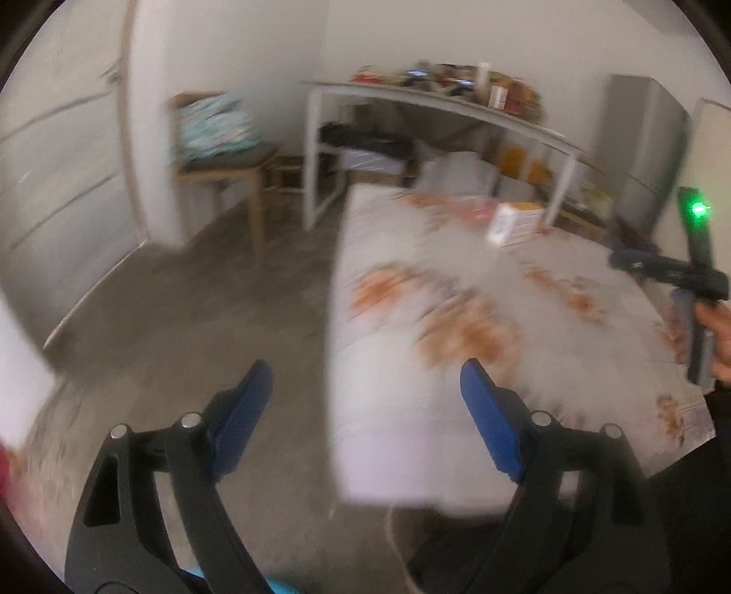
[request] Checking: how far is the spot at (385,333) from my camera right now?
[reply] 0.271m
[request] Check if the spot at (325,365) is closer to camera than the folded cloth at (219,150). Reply YES or NO.
[reply] YES
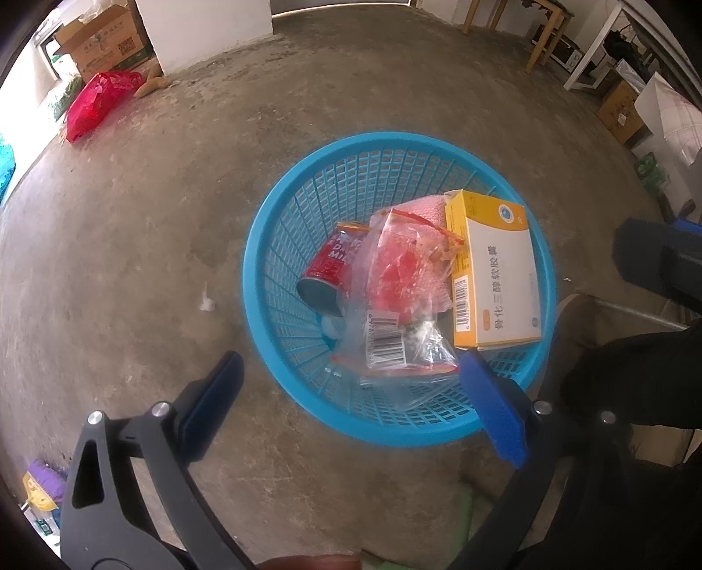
[request] Checking: how far is the blue plastic basket at (281,246) from my camera right now?
[reply] 0.223m
[request] Check if the red can at (330,271) is closer to camera than the small white scrap at (206,302). Reply YES or NO.
[reply] YES
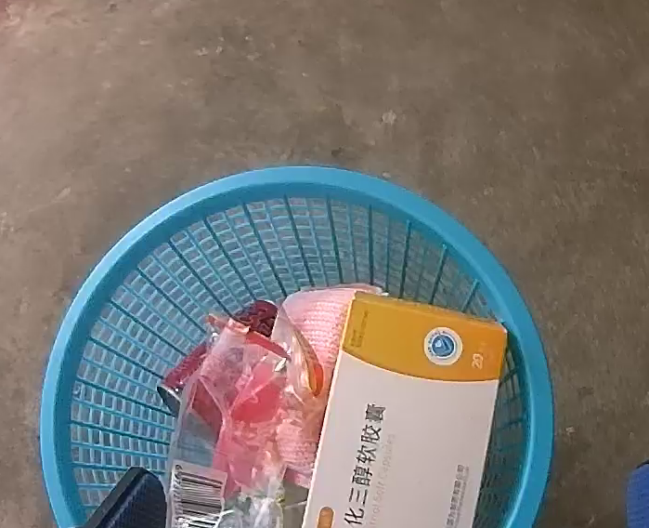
[request] Checking: how far is the spot at (471,305) from my camera right now?
[reply] 0.290m
[request] Check if the round blue plastic basket at (119,294) is closer to camera than the yellow-and-white medicine box at (403,447). Reply YES or NO.
[reply] NO
